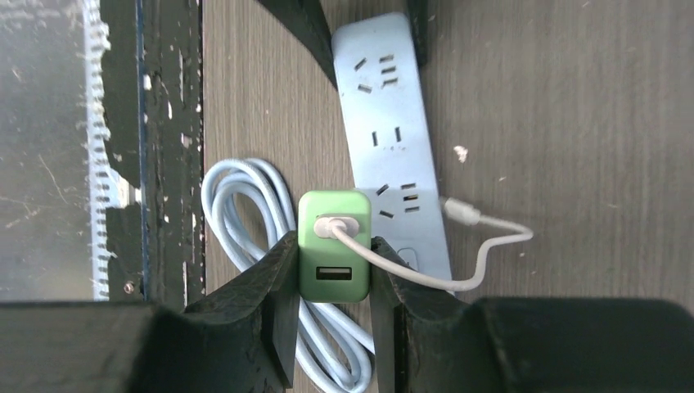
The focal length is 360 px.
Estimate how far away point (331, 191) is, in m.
0.126
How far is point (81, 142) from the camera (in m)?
0.319
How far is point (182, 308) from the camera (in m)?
0.293
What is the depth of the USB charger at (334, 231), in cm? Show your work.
Physical size ≈ 3.9 cm
Endpoints: (334, 191), (334, 303)
Apparent size = 303 - 191 = 112 px
Distance = focal length × physical size / apparent size = 360 × 3.9 / 112 = 12.5 cm
